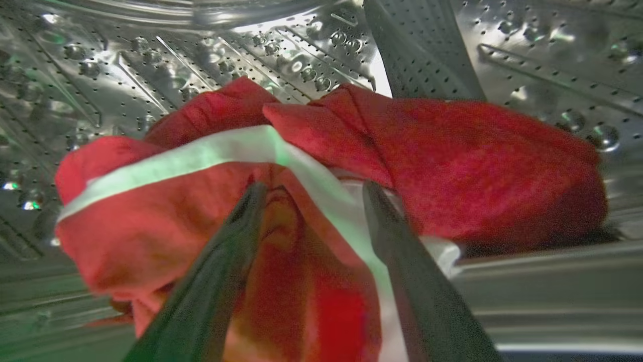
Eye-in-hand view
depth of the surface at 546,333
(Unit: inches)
2.7 in
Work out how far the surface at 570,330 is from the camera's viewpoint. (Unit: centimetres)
6.6 cm
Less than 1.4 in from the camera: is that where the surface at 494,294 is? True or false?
false
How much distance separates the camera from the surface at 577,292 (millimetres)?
70 mm
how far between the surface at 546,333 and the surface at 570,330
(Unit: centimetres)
0.6 cm
